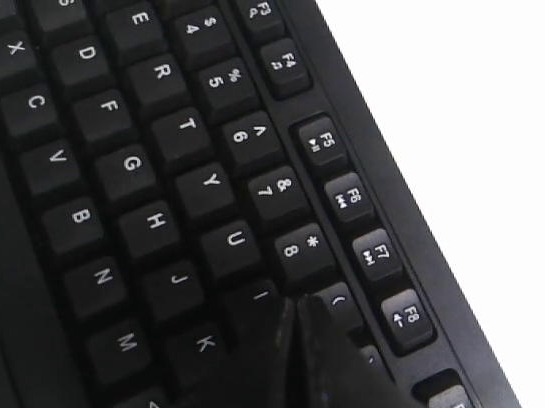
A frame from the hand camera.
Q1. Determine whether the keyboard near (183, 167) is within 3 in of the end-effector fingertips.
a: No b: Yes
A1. b: Yes

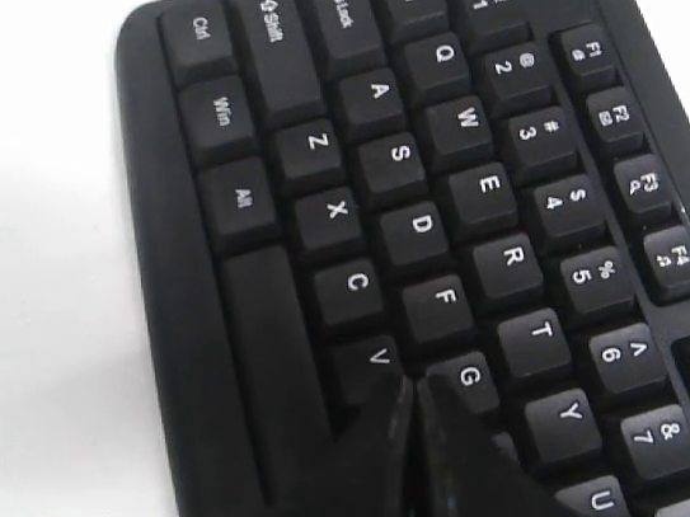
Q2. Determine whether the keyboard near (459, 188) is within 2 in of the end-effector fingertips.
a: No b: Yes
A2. a: No

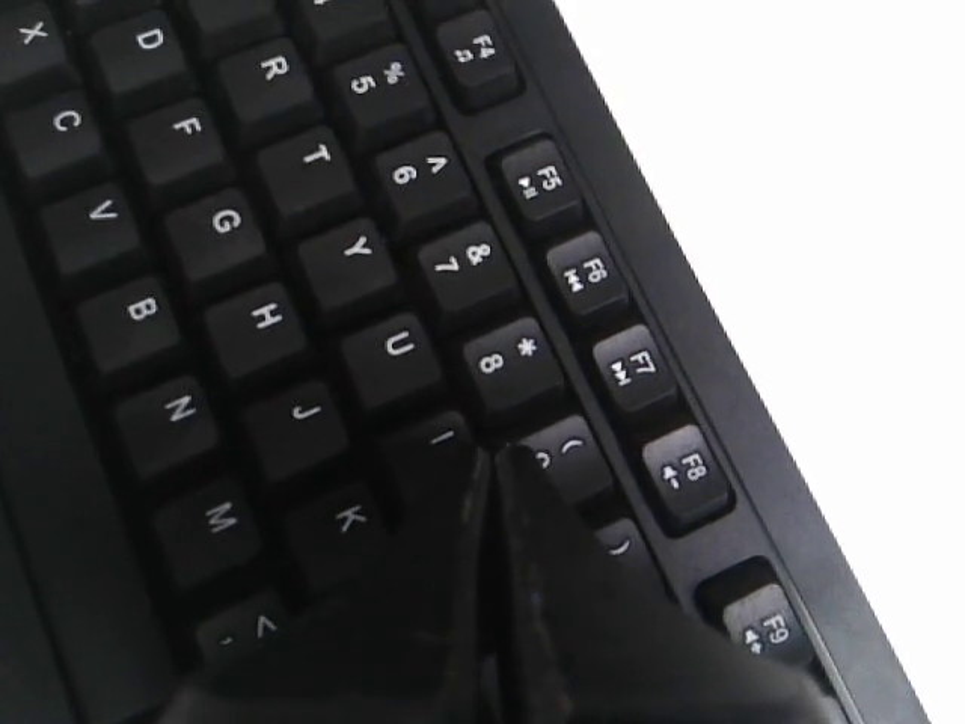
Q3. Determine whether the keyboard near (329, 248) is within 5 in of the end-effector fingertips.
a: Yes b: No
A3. a: Yes

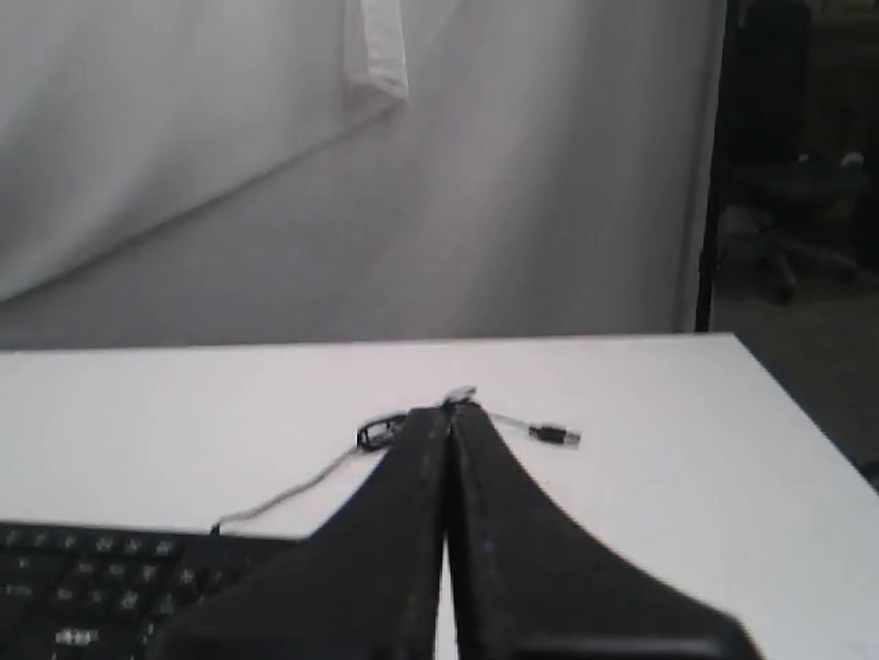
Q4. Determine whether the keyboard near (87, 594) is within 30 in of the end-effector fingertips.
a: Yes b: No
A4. a: Yes

